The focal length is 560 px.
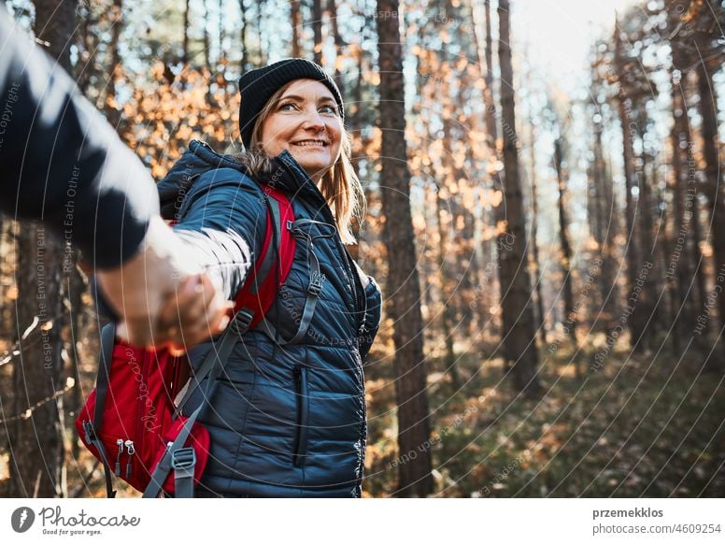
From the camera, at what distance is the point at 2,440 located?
5.24 metres

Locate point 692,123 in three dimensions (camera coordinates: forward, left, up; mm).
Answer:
(13415, -7968, 3571)

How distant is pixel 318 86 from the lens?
2.10 metres

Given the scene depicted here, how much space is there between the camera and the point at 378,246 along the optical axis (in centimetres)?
794

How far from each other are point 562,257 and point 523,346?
222 inches

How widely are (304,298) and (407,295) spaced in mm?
3460

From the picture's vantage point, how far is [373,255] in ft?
23.9

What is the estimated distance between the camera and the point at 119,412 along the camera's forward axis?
156 cm

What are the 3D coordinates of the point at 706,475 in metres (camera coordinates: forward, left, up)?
(6.06, -3.75, -2.21)

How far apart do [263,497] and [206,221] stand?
0.88 meters

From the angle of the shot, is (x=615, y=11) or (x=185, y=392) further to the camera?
(x=615, y=11)

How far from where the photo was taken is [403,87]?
197 inches

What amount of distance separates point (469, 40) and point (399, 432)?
14319mm

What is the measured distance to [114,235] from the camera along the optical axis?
2.48 feet

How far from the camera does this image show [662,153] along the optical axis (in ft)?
65.8

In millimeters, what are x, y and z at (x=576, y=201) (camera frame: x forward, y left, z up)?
(31434, -12106, 3980)

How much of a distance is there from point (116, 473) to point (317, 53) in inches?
246

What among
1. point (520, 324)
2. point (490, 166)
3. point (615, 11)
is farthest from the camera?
point (520, 324)

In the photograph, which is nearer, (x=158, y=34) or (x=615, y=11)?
(x=615, y=11)

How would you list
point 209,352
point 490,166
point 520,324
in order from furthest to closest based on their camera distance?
point 520,324 > point 490,166 > point 209,352

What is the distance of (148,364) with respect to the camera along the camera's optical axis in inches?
60.9

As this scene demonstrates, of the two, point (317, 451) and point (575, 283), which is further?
point (575, 283)

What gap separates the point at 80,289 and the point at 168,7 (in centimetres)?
527
